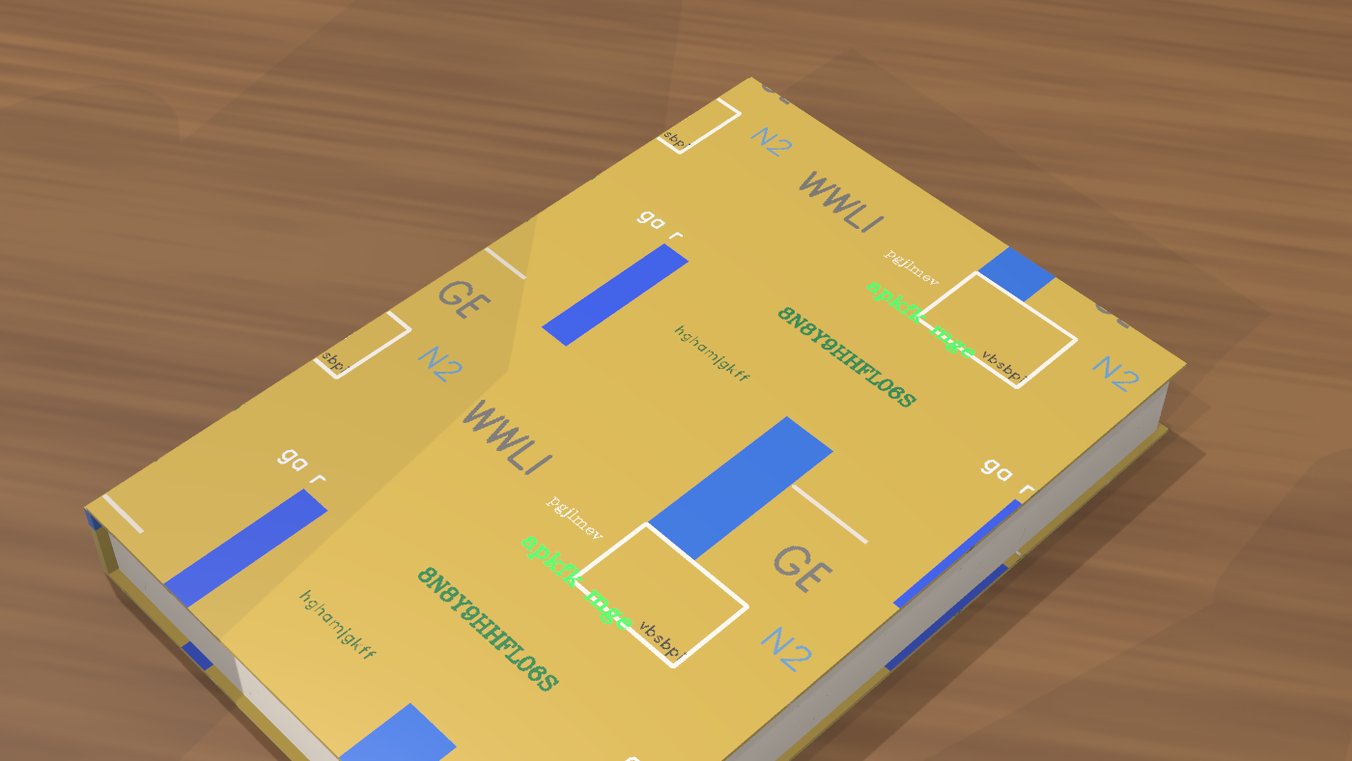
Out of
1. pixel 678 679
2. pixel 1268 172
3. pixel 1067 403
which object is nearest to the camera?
pixel 678 679

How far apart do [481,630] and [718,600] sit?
0.041m

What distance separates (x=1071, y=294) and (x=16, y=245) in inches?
8.67

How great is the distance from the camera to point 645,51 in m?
0.500

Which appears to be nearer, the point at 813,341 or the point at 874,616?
the point at 874,616

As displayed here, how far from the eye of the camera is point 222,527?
1.247ft

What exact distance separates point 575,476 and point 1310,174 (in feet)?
0.626

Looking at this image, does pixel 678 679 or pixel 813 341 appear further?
pixel 813 341

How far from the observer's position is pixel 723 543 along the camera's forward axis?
37.9 centimetres

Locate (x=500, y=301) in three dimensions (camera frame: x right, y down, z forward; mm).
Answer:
(-34, -15, 418)

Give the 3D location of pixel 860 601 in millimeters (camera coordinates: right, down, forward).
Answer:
(32, 38, 371)

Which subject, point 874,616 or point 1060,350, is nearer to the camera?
point 874,616

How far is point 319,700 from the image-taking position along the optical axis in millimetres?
356

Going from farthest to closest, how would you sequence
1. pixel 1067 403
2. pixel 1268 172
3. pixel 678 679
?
pixel 1268 172 → pixel 1067 403 → pixel 678 679

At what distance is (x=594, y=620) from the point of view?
1.206 ft

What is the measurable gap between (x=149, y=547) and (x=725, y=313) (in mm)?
117

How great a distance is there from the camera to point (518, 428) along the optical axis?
0.396 meters

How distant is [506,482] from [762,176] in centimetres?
9.5

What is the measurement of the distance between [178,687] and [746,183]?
0.152 m

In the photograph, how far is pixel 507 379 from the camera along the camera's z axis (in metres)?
0.404

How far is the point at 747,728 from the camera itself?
0.354 meters

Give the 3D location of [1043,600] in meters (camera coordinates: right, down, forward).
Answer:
(0.068, 0.041, 0.396)

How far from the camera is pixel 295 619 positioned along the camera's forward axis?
1.205ft
